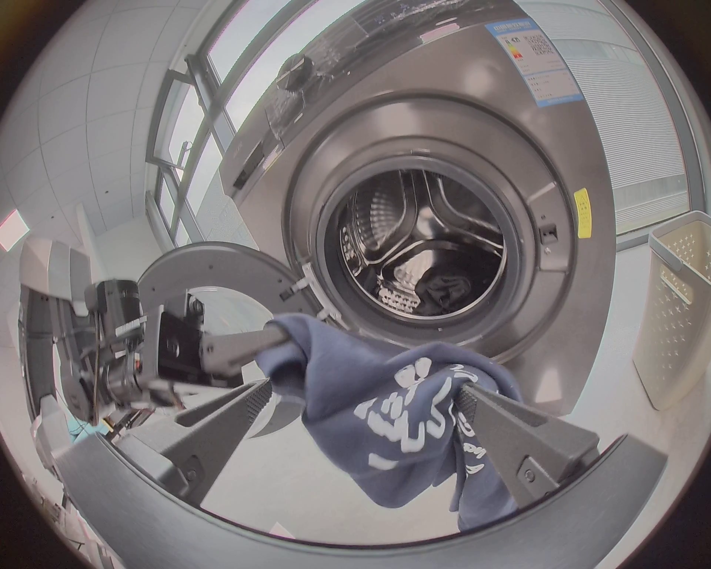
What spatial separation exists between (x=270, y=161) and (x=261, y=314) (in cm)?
26.6

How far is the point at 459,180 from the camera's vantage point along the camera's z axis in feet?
0.595

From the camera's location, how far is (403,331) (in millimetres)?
370

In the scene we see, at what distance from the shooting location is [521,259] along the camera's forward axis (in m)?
0.188

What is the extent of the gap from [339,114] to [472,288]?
35.9 centimetres

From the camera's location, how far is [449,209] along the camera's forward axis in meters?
0.440

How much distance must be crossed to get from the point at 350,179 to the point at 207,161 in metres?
2.114

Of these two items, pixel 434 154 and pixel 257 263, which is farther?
pixel 257 263

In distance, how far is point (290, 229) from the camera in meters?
0.341

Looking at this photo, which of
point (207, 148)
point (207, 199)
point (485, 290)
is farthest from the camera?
point (207, 199)

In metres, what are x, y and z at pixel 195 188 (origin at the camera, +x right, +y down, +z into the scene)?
(-1.873, -1.119, 1.693)

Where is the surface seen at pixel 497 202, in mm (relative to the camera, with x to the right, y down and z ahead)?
(156, -89, 172)

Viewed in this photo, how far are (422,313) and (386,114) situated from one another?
0.367m

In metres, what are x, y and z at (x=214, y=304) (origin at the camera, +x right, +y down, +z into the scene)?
(-0.239, 0.035, 0.281)

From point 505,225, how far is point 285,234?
34.7 centimetres

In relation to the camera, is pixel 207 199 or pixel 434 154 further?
pixel 207 199

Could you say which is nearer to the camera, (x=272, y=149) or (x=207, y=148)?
(x=272, y=149)

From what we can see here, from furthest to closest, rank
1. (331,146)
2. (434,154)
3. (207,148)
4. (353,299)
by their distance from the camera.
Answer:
1. (207,148)
2. (353,299)
3. (331,146)
4. (434,154)

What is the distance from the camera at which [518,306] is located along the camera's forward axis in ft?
0.705

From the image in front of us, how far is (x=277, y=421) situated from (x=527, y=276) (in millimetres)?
542

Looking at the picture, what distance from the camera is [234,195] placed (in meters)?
0.354

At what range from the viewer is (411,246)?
1.781 feet

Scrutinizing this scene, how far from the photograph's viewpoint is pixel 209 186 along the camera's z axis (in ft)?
5.098
